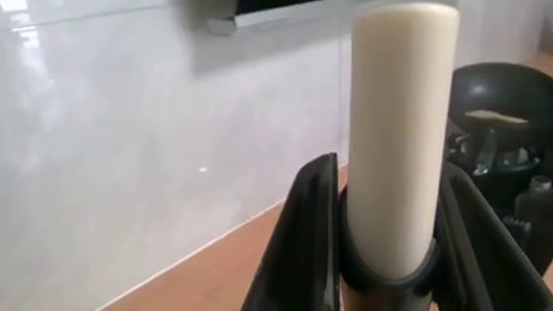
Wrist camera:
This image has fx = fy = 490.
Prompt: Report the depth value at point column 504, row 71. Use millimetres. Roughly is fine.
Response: About 1072 mm from the camera.

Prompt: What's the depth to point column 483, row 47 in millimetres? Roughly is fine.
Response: Point column 483, row 47 sits about 1272 mm away.

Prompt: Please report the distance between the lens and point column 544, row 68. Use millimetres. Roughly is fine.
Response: Somewhere near 1460 mm.

